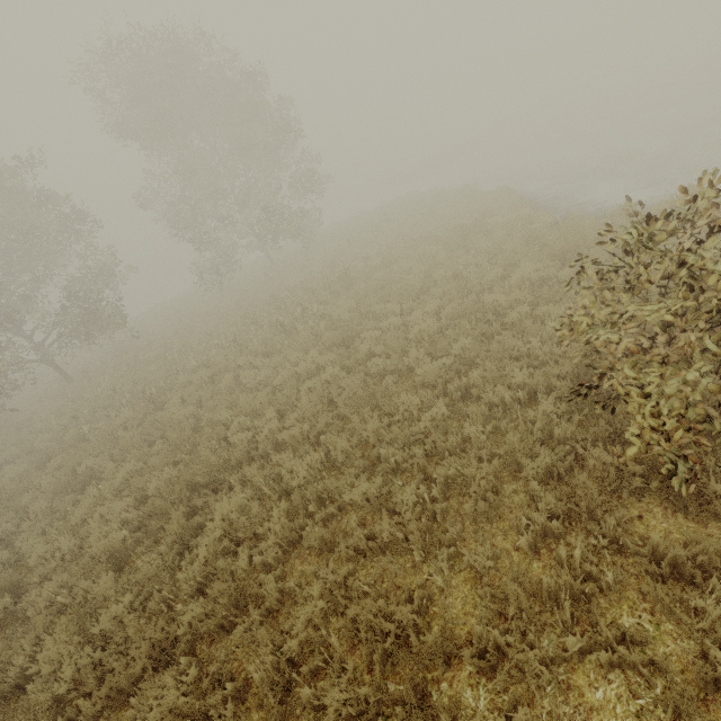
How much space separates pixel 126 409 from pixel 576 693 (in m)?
13.4

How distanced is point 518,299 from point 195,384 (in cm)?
984

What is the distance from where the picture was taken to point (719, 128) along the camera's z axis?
14.4m

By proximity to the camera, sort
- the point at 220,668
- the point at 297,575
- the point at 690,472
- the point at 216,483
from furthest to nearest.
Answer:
the point at 216,483
the point at 297,575
the point at 220,668
the point at 690,472

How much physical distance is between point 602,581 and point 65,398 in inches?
825

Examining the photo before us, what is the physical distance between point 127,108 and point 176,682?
27.9 metres

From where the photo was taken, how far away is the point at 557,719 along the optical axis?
2.85m

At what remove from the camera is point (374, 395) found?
6770mm

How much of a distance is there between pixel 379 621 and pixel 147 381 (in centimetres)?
1369

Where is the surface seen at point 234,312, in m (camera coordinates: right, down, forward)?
(-6.44, -2.45, 18.47)

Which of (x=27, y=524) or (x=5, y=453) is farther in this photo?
(x=5, y=453)

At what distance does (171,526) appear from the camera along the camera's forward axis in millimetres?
5637

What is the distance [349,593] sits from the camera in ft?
14.3

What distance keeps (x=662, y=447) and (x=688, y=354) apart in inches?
36.7

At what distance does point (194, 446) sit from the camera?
872 cm

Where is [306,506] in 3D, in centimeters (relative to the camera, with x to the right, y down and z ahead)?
(-84, 230, 569)

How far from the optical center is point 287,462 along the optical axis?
6.34 metres

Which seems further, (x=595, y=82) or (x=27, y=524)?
(x=595, y=82)

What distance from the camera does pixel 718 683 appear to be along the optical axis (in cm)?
260

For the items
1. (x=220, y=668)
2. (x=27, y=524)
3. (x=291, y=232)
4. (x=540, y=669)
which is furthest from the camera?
(x=291, y=232)

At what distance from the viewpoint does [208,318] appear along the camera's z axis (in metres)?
20.1

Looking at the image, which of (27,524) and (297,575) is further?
(27,524)

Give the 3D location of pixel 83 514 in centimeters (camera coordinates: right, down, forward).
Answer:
(-578, 321, 754)
